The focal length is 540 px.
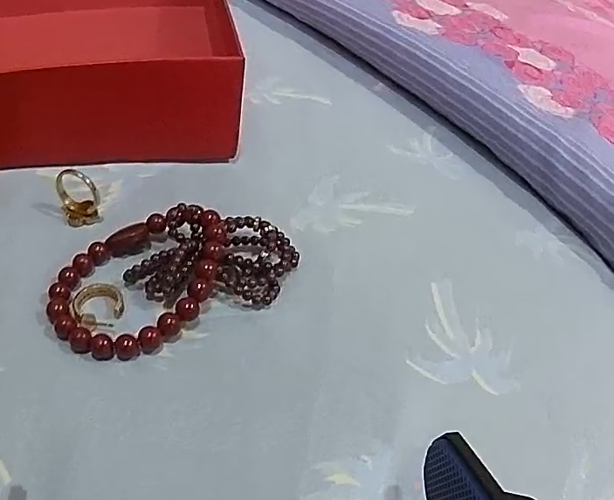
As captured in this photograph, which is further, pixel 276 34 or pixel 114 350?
pixel 276 34

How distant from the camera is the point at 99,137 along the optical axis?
0.218 m

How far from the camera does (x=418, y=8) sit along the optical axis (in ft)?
1.209

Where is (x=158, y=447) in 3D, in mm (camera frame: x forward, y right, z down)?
(138, -40, 54)

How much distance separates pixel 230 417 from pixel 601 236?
0.192 meters

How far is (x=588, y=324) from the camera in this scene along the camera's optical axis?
0.203 metres

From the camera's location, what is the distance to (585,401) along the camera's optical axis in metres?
0.174

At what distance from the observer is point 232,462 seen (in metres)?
0.139

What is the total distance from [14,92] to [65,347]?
11.1 cm

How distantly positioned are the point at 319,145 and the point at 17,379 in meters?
0.179

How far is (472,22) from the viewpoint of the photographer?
371 millimetres

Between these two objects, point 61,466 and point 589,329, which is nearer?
point 61,466

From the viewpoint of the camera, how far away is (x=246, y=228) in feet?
0.670

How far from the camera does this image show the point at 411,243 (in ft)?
0.726

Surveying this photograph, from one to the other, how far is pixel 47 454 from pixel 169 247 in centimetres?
9.1

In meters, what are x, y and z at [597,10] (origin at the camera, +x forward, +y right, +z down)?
(0.546, 0.366, -0.292)

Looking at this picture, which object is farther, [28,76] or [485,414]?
[28,76]
